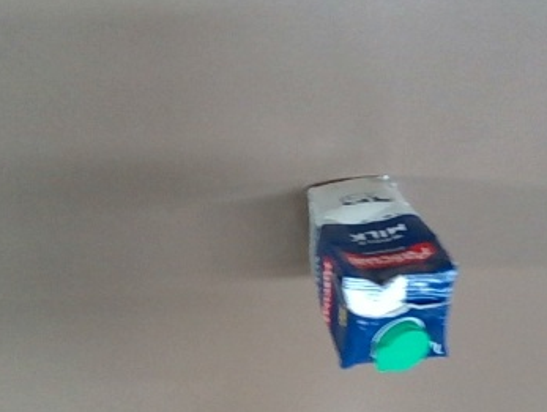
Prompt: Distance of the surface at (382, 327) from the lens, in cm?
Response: 35 centimetres

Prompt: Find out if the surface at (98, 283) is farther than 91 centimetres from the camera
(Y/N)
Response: N

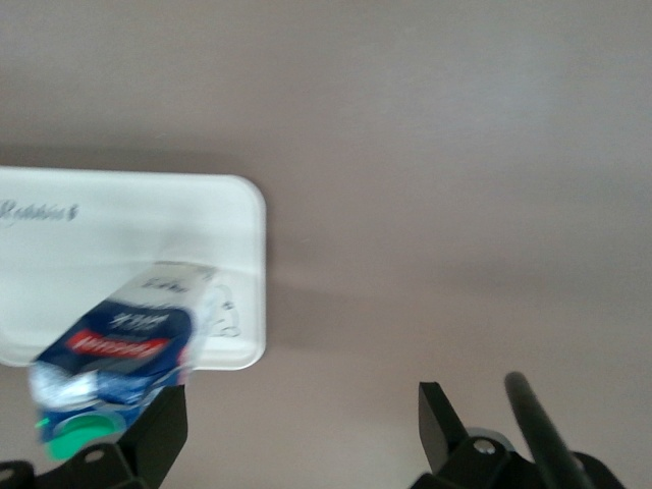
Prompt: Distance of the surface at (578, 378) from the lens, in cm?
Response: 48 centimetres

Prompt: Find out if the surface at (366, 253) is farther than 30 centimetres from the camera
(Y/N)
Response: Y

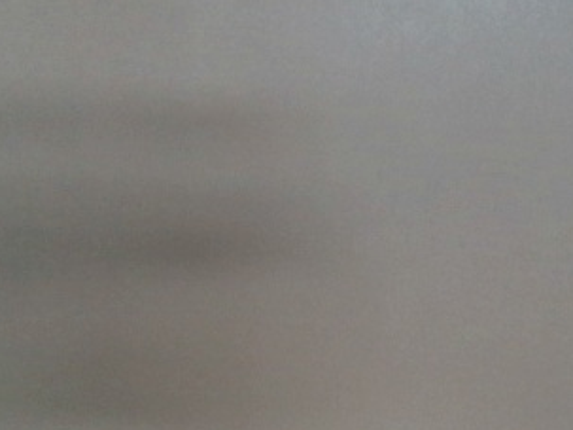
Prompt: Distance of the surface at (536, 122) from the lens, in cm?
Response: 56 centimetres

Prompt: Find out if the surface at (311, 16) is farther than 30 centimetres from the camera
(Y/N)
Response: Y

